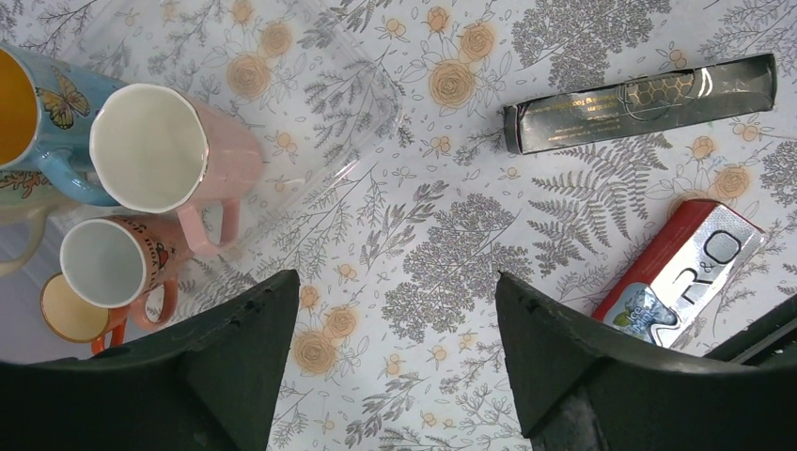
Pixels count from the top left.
> In the camera's view, which way would the pink mug seen at [175, 152] need to slide to line up with the blue mug seen at [54, 96]: left or right?
left
> With y growing downward, would a filter keeping objects whose y is greater than the y of the pink mug seen at [175, 152] keep the orange mug seen at [81, 321]?
yes
> Would it be a mistake to describe the pink mug seen at [175, 152] as being to the right of the blue mug seen at [54, 96] in this photo?
no
